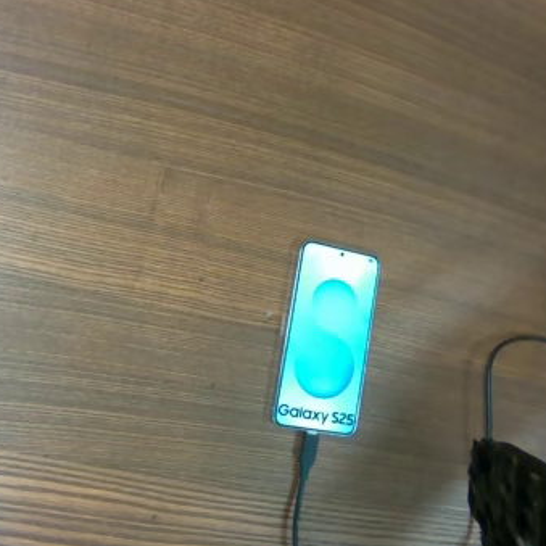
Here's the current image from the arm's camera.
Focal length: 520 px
How far back from the lens is the phone at pixel (329, 318) (centimetres)?
42 centimetres
How long is the phone at pixel (329, 318) in reality (centimetres)?
15 centimetres
